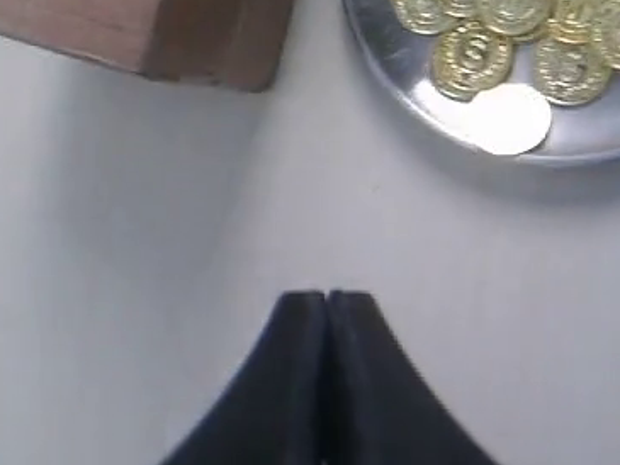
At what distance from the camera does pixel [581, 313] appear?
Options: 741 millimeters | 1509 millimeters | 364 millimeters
364 millimeters
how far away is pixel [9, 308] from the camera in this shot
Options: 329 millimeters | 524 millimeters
524 millimeters
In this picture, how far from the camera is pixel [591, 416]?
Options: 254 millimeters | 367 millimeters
367 millimeters
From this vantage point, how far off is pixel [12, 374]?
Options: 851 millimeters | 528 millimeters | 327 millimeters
528 millimeters
